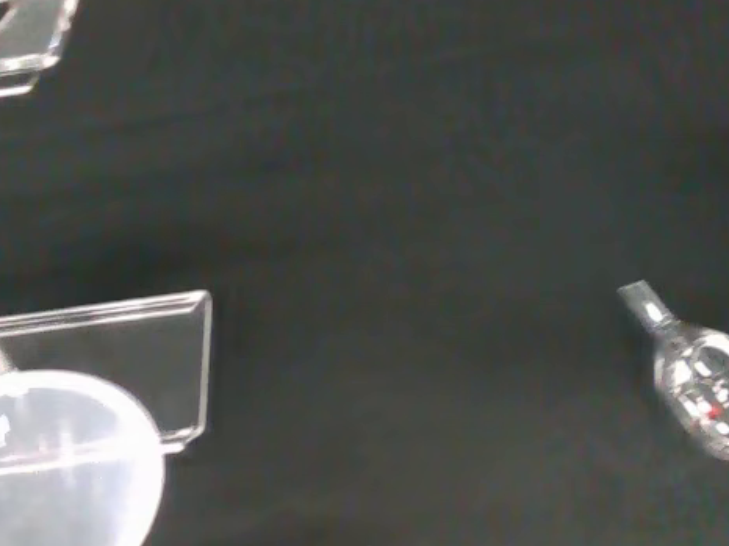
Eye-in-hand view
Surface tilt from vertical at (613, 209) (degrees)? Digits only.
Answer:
90
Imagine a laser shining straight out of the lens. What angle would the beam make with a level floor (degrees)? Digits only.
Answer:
42
